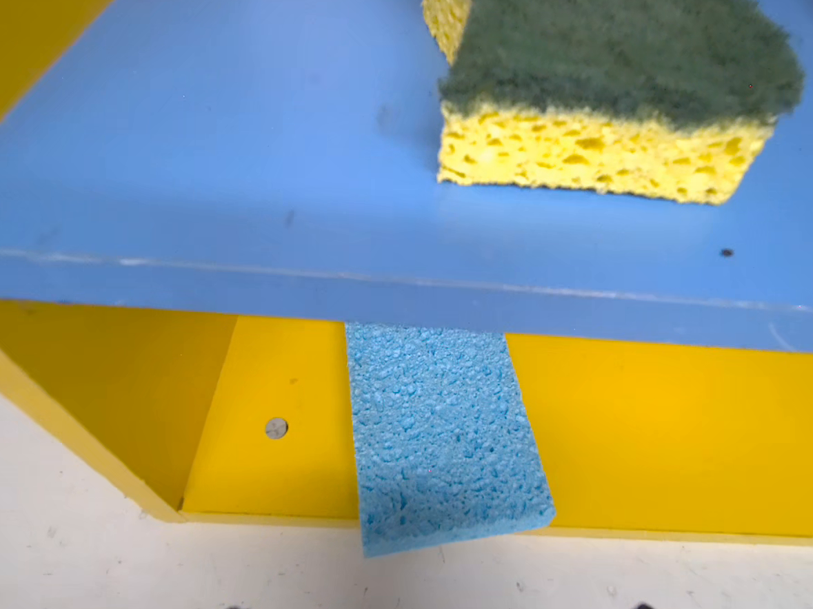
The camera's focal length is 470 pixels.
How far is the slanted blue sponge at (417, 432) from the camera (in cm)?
19.9
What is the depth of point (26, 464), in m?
0.200
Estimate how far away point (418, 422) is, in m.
0.197
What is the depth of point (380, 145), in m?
0.102
